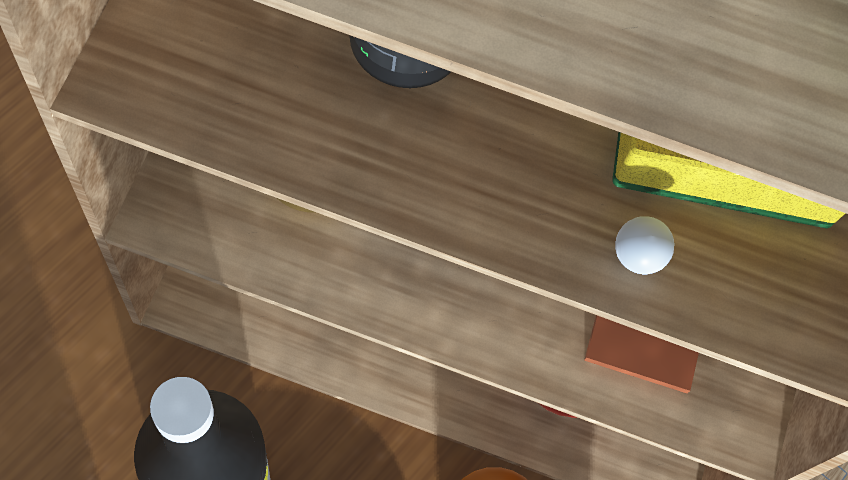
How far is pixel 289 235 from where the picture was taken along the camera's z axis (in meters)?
0.767

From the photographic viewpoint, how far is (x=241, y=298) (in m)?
0.932

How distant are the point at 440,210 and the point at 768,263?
6.50 inches

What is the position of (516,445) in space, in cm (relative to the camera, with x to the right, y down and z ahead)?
(7.0, 15.5, 90.9)

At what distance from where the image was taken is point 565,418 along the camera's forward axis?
3.018 ft

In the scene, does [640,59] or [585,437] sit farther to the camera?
[585,437]

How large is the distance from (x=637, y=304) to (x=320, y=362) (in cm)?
38.6

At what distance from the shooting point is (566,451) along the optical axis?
91.0 centimetres

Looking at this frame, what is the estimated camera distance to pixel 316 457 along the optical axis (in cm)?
89.9

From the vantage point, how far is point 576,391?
2.450 feet

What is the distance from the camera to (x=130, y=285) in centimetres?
85.2

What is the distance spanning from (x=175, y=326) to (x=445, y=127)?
15.30 inches

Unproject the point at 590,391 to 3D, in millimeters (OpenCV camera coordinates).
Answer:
(103, 94, 747)

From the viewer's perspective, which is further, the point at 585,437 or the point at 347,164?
the point at 585,437

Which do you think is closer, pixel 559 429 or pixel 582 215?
pixel 582 215

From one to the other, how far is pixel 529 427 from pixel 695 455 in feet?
0.645

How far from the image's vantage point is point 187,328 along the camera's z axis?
919 mm
